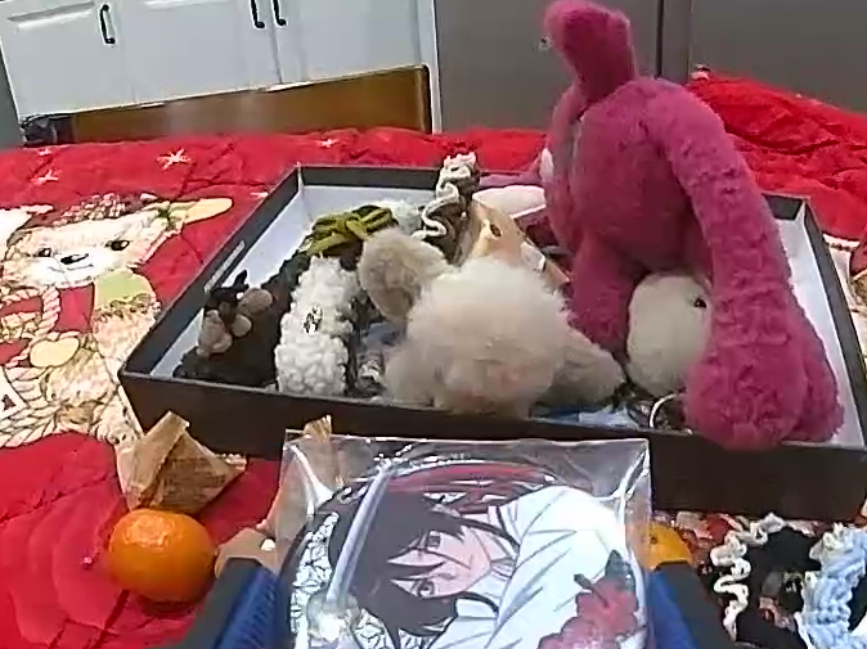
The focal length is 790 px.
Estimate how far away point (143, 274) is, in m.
0.46
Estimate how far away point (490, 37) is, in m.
1.30
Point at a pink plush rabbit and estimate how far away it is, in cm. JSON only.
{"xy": [646, 180], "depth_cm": 30.0}
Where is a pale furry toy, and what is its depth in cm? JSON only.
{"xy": [488, 342], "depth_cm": 27.4}
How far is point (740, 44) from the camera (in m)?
1.20
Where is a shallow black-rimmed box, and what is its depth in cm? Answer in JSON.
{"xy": [803, 482], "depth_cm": 27.2}
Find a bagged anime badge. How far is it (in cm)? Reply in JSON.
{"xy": [467, 621], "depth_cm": 11.2}
